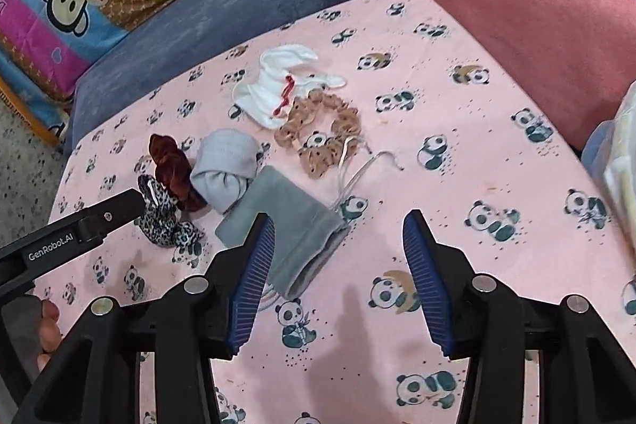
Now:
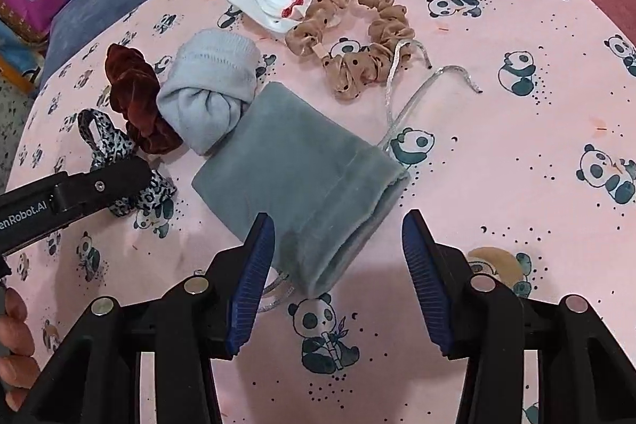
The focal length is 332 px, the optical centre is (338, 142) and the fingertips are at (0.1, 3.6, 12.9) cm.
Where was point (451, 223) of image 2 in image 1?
[373, 255]
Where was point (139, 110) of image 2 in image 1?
[178, 183]
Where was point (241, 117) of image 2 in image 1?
[247, 189]
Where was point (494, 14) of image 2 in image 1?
[423, 106]
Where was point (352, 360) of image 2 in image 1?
[312, 339]
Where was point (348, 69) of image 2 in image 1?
[314, 158]
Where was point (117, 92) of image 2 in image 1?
[161, 170]
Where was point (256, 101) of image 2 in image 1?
[256, 178]
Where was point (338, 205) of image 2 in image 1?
[304, 244]
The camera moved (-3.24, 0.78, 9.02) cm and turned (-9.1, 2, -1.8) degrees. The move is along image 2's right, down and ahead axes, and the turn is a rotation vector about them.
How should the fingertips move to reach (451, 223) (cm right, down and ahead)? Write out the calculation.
Match in image 1: (373, 255)
Lens distortion: small
Corrected for the turn = (373, 255) rotated by (9.1, -2, 1.8) degrees = (358, 199)
Disparity in x = 358 - 451 = -93 px
Pixels from centre = 358 - 338 = 20 px
Depth = (focal length * move right - pixels from centre * move ahead) / disparity = (332 * (-3.24) - 20 * 9.02) / (-93) = (-1075.68 - 180.4) / (-93) = -1256.08 / (-93) = 13.5 cm
Right of the camera ≈ 4.9 cm
Down from the camera ≈ 3.5 cm
Offset = (right, down, depth) - fingertips = (4.9, 3.5, 13.5) - (0.1, 3.6, 12.9) = (4.8, -0.1, 0.6) cm
Between the fingers? maybe
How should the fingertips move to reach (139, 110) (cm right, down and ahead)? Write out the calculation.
Match in image 1: (178, 183)
Lens distortion: too large to triangulate
Depth ≈ 15.8 cm
Right of the camera ≈ -10.9 cm
Down from the camera ≈ -1.8 cm
Offset = (right, down, depth) - fingertips = (-10.9, -1.8, 15.8) - (0.1, 3.6, 12.9) = (-11.0, -5.4, 2.9) cm
Between the fingers? no
